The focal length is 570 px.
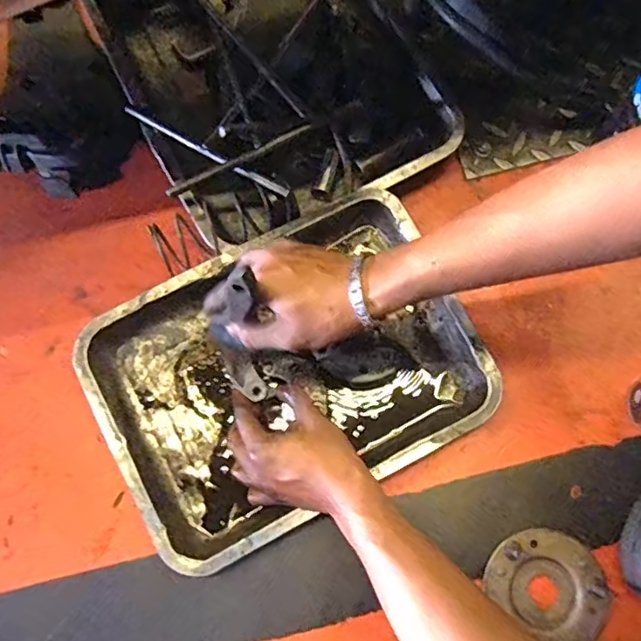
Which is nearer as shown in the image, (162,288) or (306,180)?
(162,288)

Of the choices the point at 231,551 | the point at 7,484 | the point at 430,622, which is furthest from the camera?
the point at 7,484

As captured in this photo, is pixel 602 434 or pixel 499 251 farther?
pixel 602 434

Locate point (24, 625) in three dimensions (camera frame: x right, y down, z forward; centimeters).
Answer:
(-27.8, 28.8, 54.0)

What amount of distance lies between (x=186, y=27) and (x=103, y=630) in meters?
0.64

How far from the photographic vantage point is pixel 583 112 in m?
0.61

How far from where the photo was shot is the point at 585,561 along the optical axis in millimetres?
507

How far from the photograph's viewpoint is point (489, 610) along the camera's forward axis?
361 millimetres

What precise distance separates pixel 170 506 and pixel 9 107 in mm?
441

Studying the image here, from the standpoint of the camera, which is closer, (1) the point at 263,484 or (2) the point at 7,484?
(1) the point at 263,484

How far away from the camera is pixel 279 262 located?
0.43 m

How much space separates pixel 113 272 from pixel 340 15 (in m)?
0.38

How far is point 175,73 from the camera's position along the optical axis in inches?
26.01

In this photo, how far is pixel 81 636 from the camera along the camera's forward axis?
1.750ft

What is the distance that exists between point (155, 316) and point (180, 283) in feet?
0.16

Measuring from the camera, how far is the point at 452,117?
1.935ft

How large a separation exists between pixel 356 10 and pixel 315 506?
525mm

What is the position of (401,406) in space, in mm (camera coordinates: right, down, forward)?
(80, 85, 556)

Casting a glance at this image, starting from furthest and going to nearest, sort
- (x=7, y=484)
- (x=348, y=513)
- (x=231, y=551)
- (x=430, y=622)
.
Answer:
(x=7, y=484) → (x=231, y=551) → (x=348, y=513) → (x=430, y=622)

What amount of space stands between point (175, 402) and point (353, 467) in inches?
8.14

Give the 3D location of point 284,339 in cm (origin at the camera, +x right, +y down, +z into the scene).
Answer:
(-2.7, 1.5, 44.0)

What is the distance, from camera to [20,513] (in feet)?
1.86

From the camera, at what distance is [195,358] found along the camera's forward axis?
0.58m
